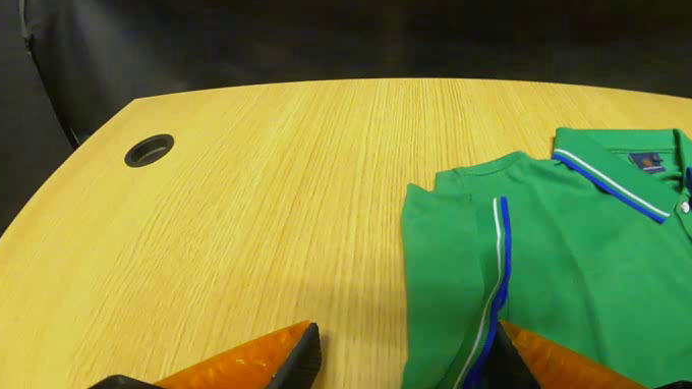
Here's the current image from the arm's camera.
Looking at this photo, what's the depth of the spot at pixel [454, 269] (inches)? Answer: Approximately 5.9 in
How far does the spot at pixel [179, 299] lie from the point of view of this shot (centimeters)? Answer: Approximately 15.2 cm
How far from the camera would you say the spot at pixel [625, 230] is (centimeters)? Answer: Approximately 14.5 cm
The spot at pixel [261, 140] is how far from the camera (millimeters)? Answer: Approximately 248 mm
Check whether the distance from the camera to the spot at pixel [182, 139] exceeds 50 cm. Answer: No
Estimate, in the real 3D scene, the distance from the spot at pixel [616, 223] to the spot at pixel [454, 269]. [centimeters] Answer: Approximately 11.5 cm
